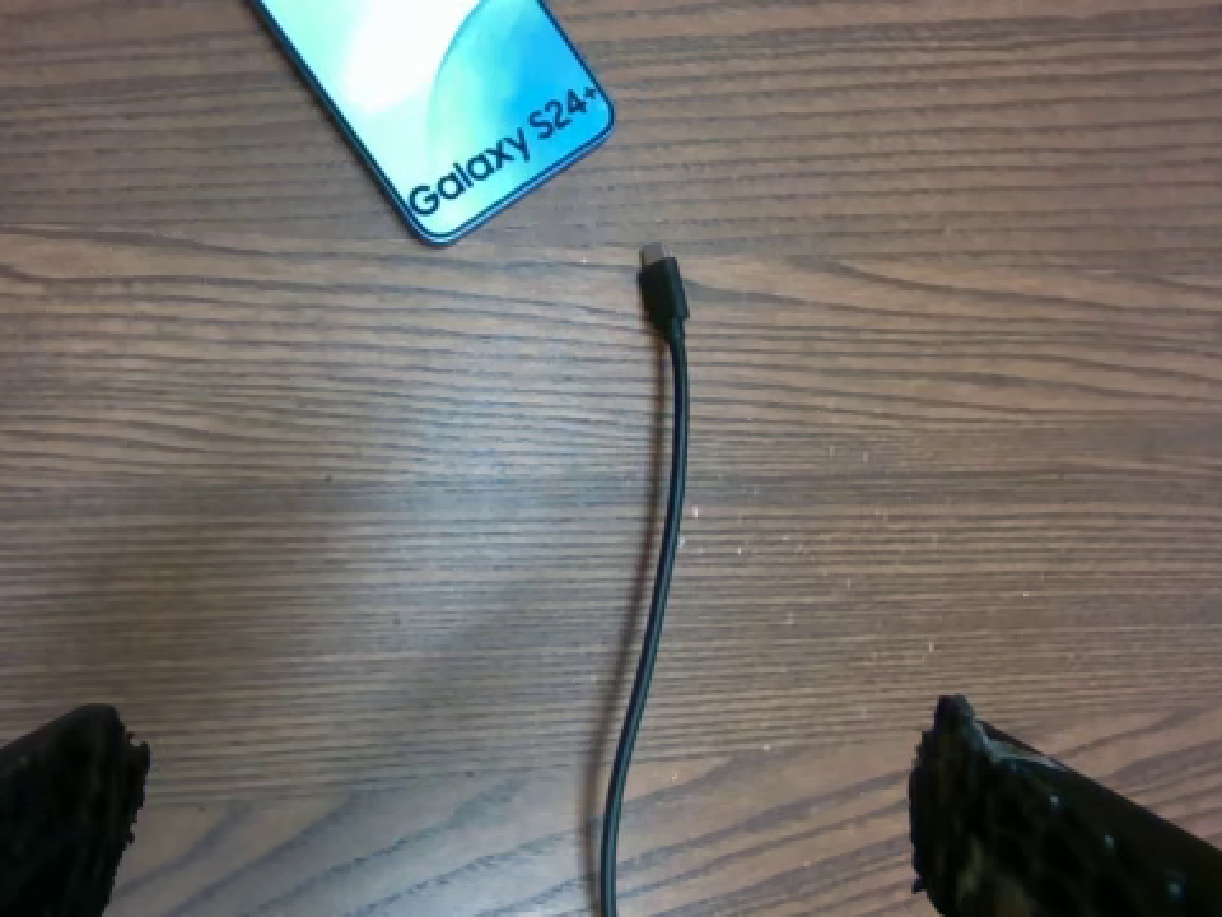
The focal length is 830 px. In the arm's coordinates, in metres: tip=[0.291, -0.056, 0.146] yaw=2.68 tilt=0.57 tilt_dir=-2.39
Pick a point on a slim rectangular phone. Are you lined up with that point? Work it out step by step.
Slim rectangular phone: pixel (451, 80)
Going straight down, the gripper lands at: (417, 606)
Gap right in the picture ≈ 0.006 m
Gap up in the picture ≈ 0.159 m
Picture right, in the arm's axes = (cos(yaw), sin(yaw)) = (cos(2.68), sin(2.68)) = (-0.895, 0.445)
Picture up, in the arm's axes = (-sin(yaw), cos(yaw)) = (-0.445, -0.895)
Move = gap right × picture right + gap up × picture up = 0.006 × (-0.895, 0.445) + 0.159 × (-0.445, -0.895) = (-0.076, -0.140) m
Target = tip + move = (0.291, -0.056) + (-0.076, -0.140) = (0.215, -0.196) m
Distance to move = √((-0.076)² + (-0.140)²) = 0.159 m
Lined up (within 0.02 m)? 0.159 ≥ 0.02, so no
